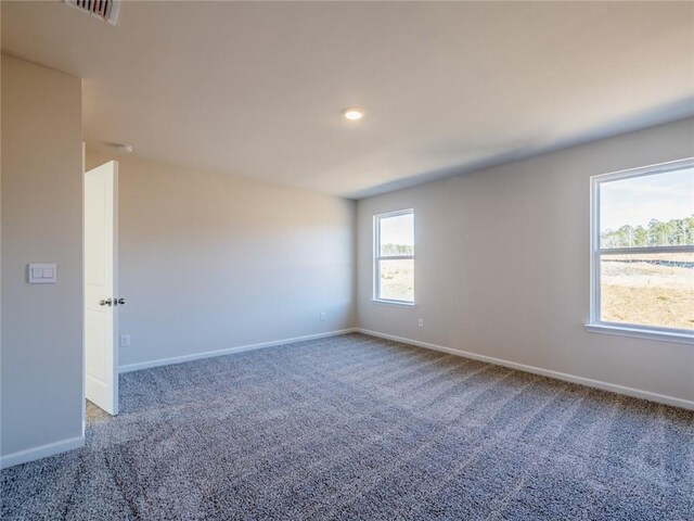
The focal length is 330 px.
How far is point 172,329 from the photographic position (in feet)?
13.3

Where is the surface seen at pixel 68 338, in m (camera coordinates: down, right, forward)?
(0.51, -1.81, 2.17)

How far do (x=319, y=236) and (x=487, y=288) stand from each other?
2693mm

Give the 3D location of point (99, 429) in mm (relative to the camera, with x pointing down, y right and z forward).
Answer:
(1237, -1817, 2441)

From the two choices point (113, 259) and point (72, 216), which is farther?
point (113, 259)

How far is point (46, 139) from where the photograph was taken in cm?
208

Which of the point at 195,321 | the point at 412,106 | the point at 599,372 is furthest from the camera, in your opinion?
the point at 195,321

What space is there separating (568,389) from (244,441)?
3027 mm

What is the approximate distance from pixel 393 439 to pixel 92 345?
2637 millimetres

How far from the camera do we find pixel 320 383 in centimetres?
344

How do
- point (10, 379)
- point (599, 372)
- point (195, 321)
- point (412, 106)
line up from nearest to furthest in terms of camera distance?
point (10, 379), point (412, 106), point (599, 372), point (195, 321)

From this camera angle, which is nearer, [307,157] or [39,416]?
[39,416]

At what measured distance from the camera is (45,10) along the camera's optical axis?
1633 millimetres

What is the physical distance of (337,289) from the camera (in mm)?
5766

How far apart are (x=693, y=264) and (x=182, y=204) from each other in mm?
5213

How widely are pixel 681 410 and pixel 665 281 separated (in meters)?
1.08

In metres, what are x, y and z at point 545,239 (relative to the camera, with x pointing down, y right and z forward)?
(-0.23, 2.18, 3.65)

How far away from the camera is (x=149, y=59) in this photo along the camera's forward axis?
200 cm

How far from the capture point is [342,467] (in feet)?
6.66

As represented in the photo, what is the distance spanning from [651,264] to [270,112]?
3629mm

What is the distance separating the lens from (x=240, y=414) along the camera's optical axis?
8.99 feet

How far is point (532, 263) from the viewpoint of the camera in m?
3.76

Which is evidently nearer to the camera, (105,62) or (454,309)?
(105,62)
